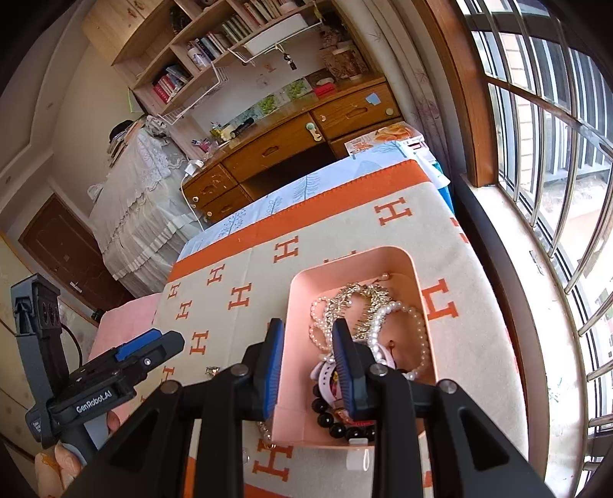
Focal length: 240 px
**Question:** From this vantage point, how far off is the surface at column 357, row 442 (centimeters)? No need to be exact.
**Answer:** 14 cm from the camera.

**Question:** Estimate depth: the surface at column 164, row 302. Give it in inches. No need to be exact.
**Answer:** Around 20 in.

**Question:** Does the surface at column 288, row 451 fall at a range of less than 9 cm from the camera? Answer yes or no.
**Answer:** no

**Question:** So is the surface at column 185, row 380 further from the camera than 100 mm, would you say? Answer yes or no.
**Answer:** yes

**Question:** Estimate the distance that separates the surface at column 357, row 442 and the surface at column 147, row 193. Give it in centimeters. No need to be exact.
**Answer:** Approximately 156 cm.

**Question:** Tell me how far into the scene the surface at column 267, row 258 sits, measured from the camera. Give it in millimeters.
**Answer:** Its depth is about 387 mm.

